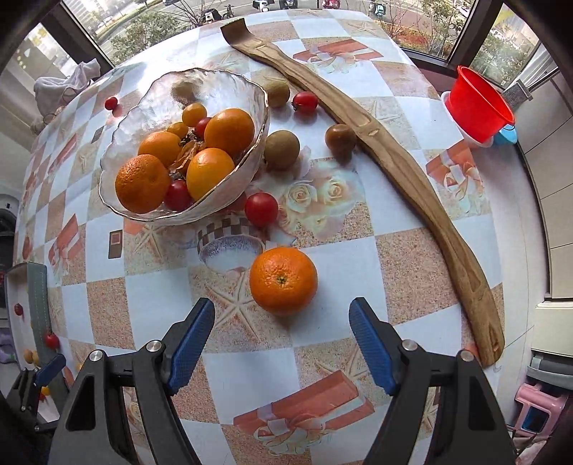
Query: Could you estimate how far the point at <280, 114> is from the camera (cm)? Number only.
Result: 16.2
Query: What distance separates the point at <96, 181> from the camera (cm)? Number only.
Result: 17.3
Query: Less than 7 cm from the camera: is that where the point at <441, 179> is? True or false?
Result: false
Query: Ranking the point at <153, 128> and the point at <413, 315> by distance from the camera, which comes out farther?
Result: point at <153, 128>
Query: How far from the camera would you say the point at <234, 216> is (cm)? Number only.
Result: 15.1
